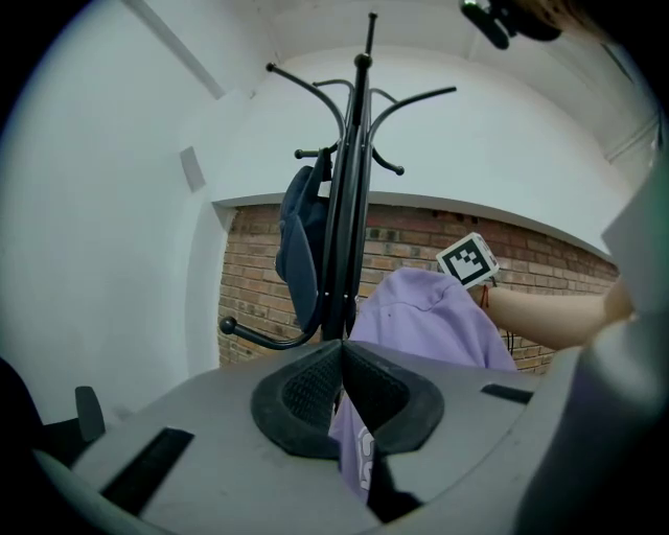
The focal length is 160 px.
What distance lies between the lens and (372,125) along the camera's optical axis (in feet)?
0.70

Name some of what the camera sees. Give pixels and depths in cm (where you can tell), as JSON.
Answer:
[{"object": "purple garment", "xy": [440, 324]}, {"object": "dark blue garment", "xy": [297, 246], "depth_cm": 17.7}]

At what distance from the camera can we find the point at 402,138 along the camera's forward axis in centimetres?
49.5

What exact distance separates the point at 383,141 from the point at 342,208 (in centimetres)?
53.6

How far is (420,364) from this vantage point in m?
0.07

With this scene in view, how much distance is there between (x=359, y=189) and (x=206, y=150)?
2.996ft

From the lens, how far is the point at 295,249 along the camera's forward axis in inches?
7.06

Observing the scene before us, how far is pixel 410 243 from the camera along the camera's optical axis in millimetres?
594

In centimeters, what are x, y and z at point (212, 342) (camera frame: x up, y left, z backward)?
(-43.7, 70.3, -70.8)

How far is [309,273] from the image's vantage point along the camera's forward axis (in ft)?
0.53

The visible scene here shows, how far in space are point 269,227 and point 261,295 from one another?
33.5 centimetres

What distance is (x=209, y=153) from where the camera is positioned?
0.58m

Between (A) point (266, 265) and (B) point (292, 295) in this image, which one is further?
(A) point (266, 265)

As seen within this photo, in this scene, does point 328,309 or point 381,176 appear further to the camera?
point 381,176

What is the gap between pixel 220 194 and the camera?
64.3 cm

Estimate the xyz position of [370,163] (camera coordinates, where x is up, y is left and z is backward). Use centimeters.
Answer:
(15.6, -5.2, -21.4)

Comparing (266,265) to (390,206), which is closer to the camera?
(390,206)

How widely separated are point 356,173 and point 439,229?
1.758 feet
